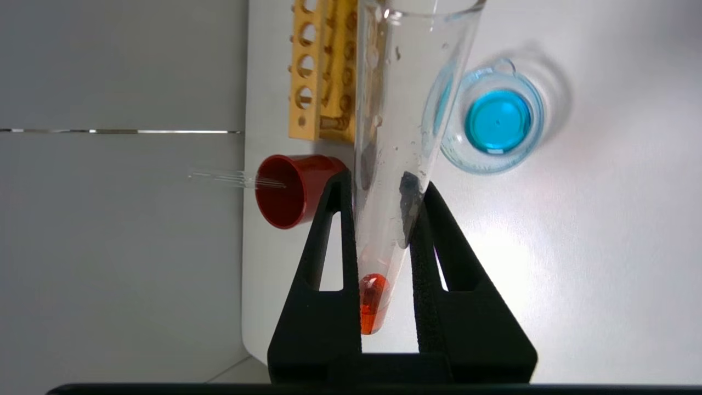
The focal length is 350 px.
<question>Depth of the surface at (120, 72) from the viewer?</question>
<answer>40.7 centimetres</answer>
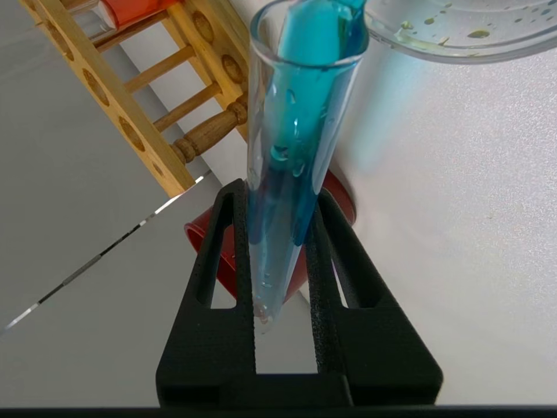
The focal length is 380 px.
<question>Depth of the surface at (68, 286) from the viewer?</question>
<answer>36.7 centimetres</answer>
